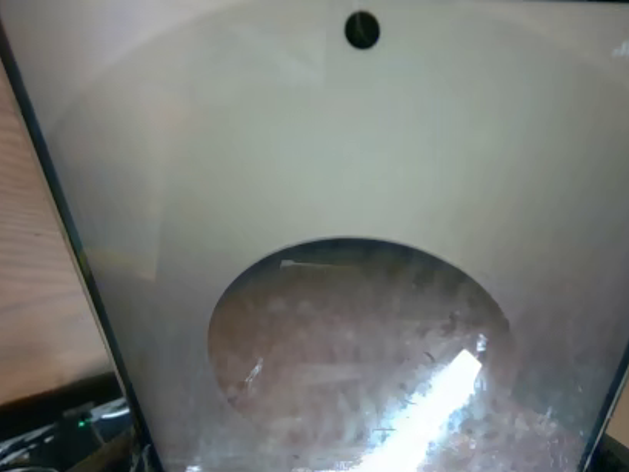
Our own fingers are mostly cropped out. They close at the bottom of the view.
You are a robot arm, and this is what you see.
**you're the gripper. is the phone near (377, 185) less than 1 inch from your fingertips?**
no

